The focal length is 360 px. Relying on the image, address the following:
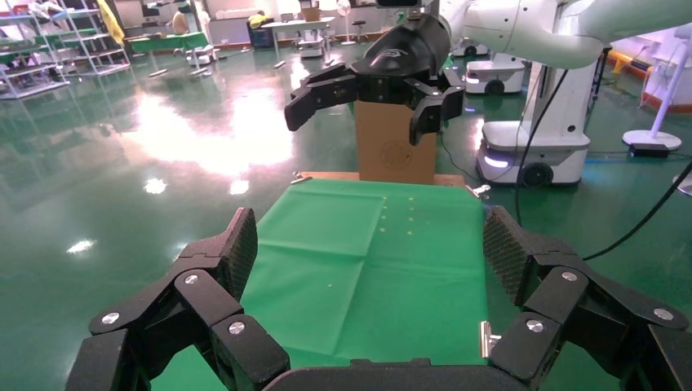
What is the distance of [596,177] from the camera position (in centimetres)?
233.5

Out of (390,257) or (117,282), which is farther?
(117,282)

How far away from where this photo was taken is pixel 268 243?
0.90 meters

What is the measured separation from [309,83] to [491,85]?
166.87 inches

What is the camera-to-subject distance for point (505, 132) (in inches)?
90.14

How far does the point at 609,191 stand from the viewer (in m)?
2.21

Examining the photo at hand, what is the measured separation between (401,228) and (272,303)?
37.9 centimetres

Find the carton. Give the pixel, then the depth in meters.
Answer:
(397, 151), 1.843 meters

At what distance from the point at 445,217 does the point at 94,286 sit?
6.011 feet

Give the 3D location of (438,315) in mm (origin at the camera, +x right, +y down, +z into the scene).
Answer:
(177, 224, 684)

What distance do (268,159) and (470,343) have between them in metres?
2.54

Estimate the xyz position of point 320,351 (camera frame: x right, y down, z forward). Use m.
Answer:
(-0.047, 0.269, 0.627)

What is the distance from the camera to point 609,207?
2052 millimetres

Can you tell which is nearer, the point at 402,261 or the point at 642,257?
the point at 402,261

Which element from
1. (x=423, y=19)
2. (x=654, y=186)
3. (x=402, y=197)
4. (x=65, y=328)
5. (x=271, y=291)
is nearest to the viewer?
(x=423, y=19)

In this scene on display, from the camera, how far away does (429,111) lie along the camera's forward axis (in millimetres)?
263

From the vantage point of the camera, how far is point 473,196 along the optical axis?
3.424ft

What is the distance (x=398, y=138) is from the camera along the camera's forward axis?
1809mm
